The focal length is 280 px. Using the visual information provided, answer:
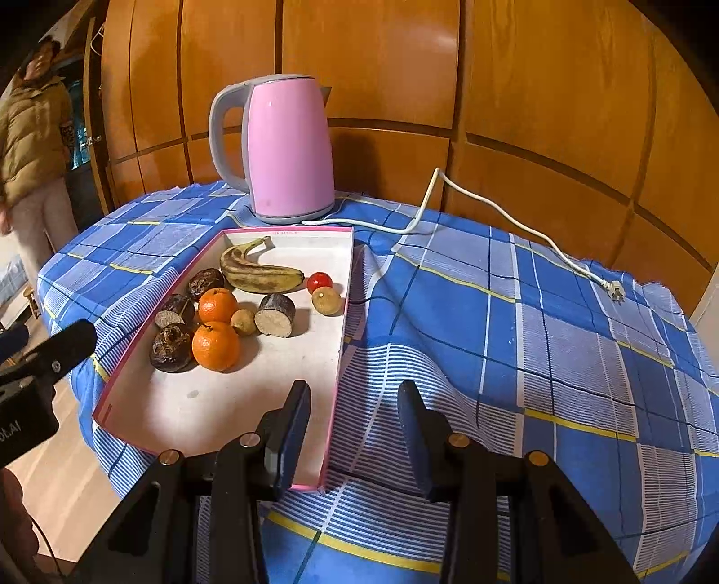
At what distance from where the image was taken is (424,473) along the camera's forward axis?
0.234ft

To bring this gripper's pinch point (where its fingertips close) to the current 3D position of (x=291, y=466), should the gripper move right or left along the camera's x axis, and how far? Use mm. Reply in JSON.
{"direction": "left", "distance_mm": 21}

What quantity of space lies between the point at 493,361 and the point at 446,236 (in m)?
0.236

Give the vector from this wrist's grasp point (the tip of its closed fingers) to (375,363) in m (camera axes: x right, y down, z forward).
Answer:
(0.016, 0.003, 0.087)

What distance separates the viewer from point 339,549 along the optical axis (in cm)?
11.5

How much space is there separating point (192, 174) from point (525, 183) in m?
0.887

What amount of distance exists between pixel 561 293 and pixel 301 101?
1.507 ft

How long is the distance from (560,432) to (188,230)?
59.2 cm

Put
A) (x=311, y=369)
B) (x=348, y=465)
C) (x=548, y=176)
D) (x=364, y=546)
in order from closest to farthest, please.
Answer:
(x=364, y=546), (x=348, y=465), (x=311, y=369), (x=548, y=176)

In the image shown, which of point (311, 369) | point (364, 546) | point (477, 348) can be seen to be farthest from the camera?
point (477, 348)

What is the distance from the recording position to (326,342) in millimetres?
232

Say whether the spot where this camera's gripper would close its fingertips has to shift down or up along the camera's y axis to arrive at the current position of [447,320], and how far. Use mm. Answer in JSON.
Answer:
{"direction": "up", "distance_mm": 30}

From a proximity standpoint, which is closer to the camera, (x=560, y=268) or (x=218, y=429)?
(x=218, y=429)

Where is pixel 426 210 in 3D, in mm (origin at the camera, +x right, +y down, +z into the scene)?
(132, -187, 468)

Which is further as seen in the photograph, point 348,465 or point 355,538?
point 348,465

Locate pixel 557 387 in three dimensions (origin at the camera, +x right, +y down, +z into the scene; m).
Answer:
(0.196, 0.071, 0.205)

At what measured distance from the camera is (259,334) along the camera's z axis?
23.7 cm

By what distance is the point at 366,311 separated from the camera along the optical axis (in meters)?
0.258

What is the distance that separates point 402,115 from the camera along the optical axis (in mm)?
401

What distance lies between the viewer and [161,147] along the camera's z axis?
0.642 metres

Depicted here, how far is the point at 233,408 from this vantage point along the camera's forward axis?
182mm

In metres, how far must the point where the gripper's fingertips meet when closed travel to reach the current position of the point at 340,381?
0.080

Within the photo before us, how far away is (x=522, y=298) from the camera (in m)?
0.299

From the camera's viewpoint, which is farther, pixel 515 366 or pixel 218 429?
pixel 515 366

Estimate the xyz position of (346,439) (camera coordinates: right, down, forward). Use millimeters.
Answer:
(-5, 84, 172)

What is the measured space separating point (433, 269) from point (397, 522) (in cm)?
27.7

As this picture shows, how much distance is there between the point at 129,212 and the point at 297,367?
787 millimetres
